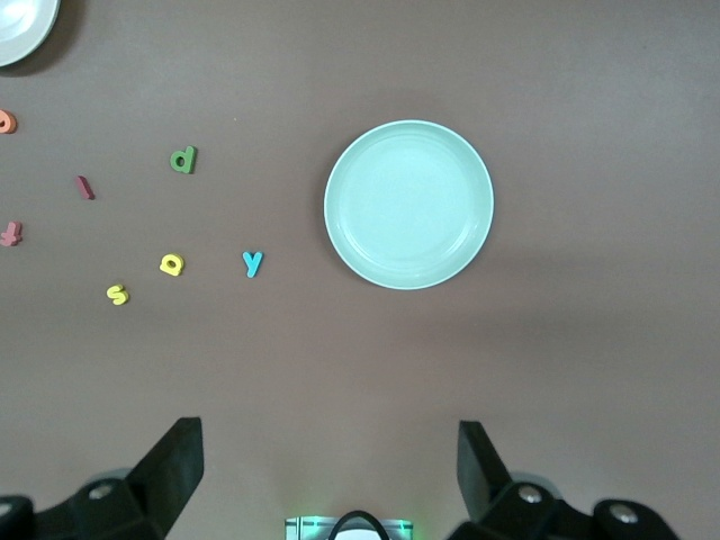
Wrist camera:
the spot at 529,442 distance from viewpoint	24.9 in
the spot at 39,252-the spot at 349,509 closer to camera	the spot at 39,252
camera range to the spot at 647,183	21.0 in
the spot at 206,469 depth from viewpoint	25.2 in
less depth (the spot at 300,60 vs the spot at 653,461)	the spot at 300,60
the spot at 39,252 ↔ the spot at 300,60 distance	16.0 in
